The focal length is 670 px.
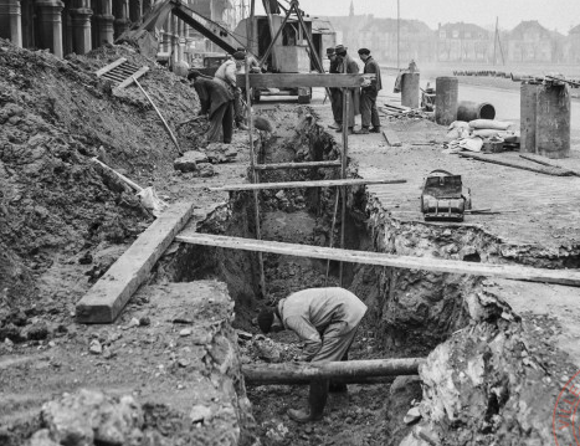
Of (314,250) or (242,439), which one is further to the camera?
(314,250)

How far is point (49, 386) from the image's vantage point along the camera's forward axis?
3.87m

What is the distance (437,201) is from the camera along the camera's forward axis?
682cm

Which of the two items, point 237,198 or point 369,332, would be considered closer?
point 369,332

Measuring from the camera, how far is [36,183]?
6.81m

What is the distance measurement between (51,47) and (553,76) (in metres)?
11.1

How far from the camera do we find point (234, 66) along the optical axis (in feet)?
40.1

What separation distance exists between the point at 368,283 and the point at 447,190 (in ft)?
6.55

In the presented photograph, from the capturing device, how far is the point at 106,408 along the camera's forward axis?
327cm

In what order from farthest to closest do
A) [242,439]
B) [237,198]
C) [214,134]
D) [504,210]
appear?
[214,134] → [237,198] → [504,210] → [242,439]

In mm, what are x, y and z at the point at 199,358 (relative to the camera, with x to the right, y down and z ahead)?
(-566, 846, 4224)

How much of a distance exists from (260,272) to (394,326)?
3.35 meters

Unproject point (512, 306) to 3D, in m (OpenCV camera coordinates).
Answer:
(1.56, 0.58, 4.65)

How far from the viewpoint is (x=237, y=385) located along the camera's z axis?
15.4 feet

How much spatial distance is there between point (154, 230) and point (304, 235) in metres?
5.65

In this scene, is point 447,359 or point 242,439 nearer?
point 242,439

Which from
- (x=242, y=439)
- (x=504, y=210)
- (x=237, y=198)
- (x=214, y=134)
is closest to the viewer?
(x=242, y=439)

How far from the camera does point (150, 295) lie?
5289 millimetres

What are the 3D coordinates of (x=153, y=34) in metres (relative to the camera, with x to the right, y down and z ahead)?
(-3.58, -4.96, 17.53)

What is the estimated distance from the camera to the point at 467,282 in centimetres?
577

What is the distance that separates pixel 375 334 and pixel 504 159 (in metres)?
4.56

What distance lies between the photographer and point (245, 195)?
10864 mm

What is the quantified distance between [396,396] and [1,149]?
4.59m
